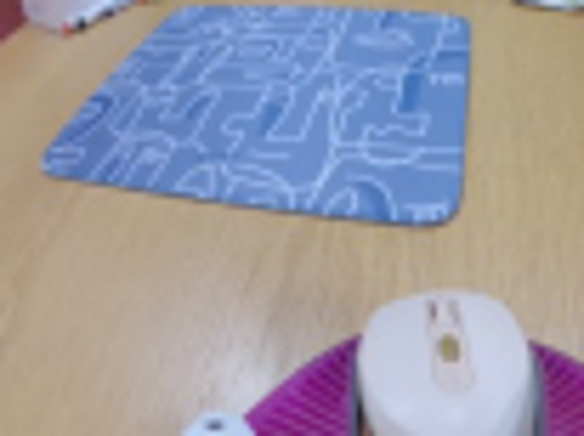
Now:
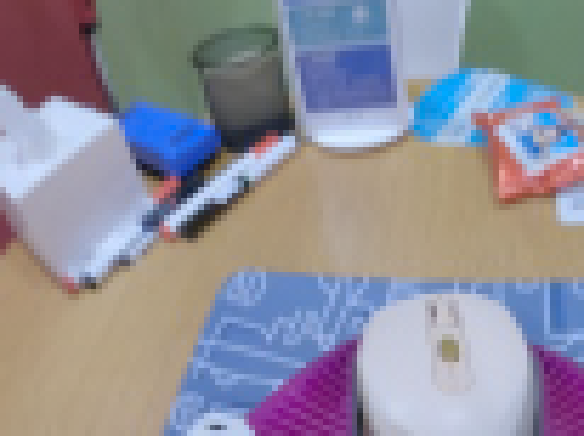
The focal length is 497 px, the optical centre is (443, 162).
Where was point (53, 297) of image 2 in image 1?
[50, 41]
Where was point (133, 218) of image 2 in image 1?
out of view
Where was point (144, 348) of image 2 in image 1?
[110, 49]
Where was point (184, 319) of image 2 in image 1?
[142, 34]
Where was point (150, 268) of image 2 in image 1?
[125, 18]
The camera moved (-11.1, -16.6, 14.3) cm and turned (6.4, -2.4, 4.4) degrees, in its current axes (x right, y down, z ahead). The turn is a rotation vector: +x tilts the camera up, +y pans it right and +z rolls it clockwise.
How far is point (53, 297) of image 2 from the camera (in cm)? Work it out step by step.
Match in image 1: (50, 41)
Lens distortion: too large to triangulate
Depth ≈ 29.8 cm
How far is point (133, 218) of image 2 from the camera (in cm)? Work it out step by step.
Match in image 1: out of view, so can't triangulate
Depth ≈ 36.0 cm
